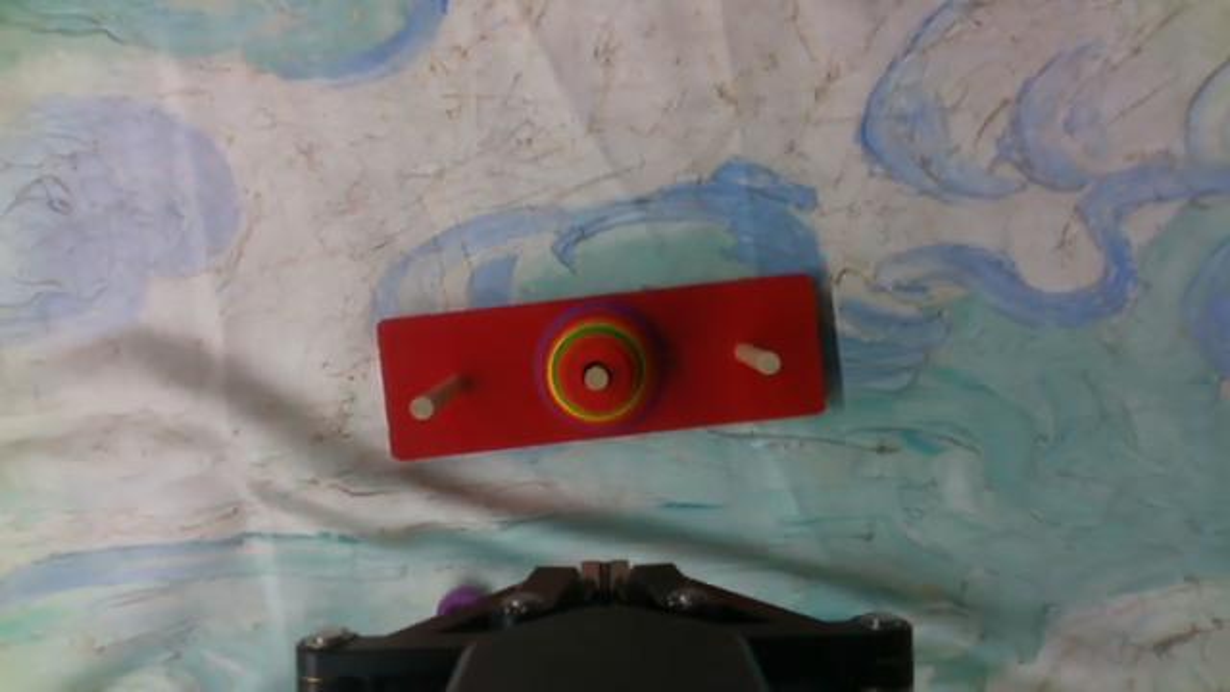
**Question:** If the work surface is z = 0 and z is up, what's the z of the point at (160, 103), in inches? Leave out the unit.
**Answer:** 0.0

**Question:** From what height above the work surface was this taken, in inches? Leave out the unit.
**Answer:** 14.4

